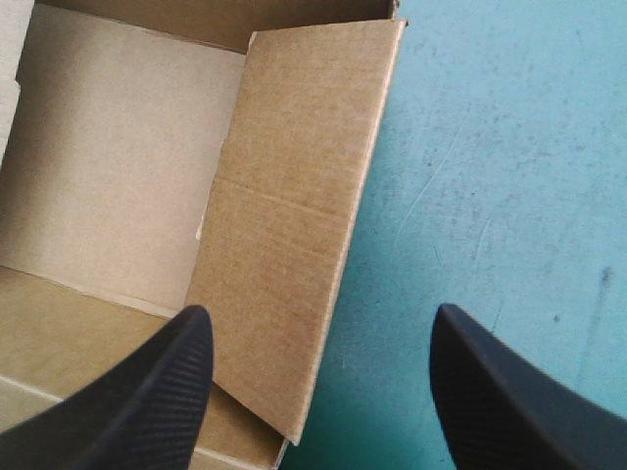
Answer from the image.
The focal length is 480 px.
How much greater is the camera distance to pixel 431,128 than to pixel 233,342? approximately 0.070 meters
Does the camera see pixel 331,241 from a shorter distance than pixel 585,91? yes
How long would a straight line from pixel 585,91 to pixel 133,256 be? approximately 0.296 meters
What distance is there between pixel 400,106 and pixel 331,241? approximately 0.139 meters
